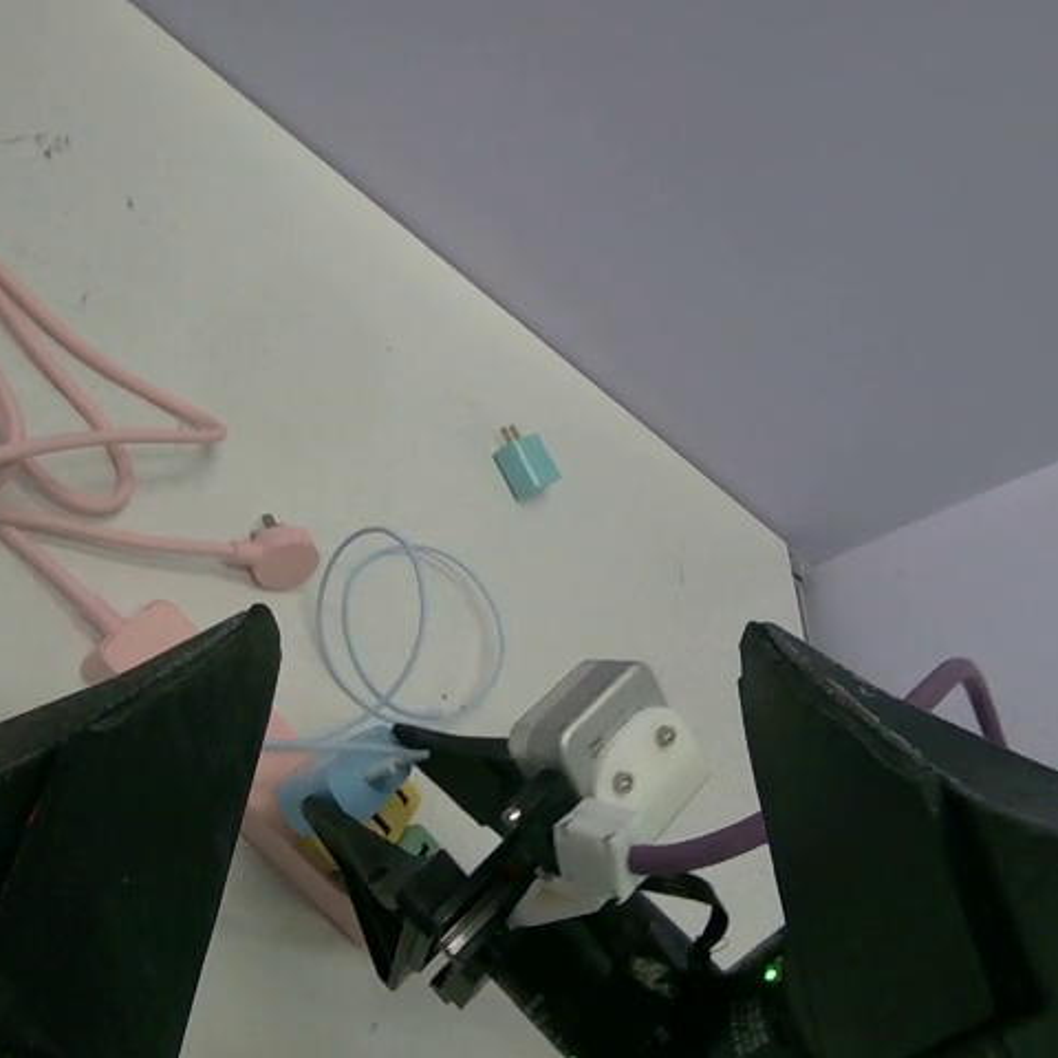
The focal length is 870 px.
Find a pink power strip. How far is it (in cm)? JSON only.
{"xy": [267, 832], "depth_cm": 40.6}
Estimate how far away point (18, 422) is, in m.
0.40
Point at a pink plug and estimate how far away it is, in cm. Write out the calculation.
Position in the image: (283, 556)
Opposite edges: (254, 532), (302, 580)
Size in the image = sqrt((302 - 254)^2 + (580 - 532)^2) = 68 px
Physical size: about 3.9 cm
Depth = focal length * physical size / size in the image = 870 * 3.9 / 68 = 49.9 cm
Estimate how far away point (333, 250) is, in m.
0.64
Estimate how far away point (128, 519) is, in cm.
43.6
